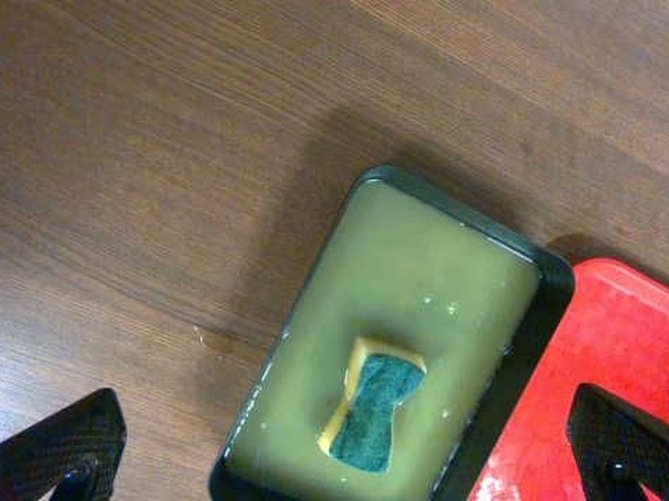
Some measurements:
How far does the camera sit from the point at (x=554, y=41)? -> The z-distance from the camera to the point at (x=554, y=41) is 35 cm.
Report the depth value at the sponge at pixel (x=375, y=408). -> The photo places the sponge at pixel (x=375, y=408) at a depth of 33 cm.
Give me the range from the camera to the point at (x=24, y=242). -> Relative to the camera, the point at (x=24, y=242) sits at a depth of 32 cm.
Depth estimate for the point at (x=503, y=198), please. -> Relative to the camera, the point at (x=503, y=198) sits at a depth of 36 cm.
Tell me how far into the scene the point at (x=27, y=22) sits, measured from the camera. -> Seen from the camera, the point at (x=27, y=22) lies at a depth of 31 cm.
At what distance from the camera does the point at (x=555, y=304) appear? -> By my estimate, the point at (x=555, y=304) is 34 cm from the camera.
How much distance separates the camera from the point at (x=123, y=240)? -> From where the picture was taken, the point at (x=123, y=240) is about 33 cm away.
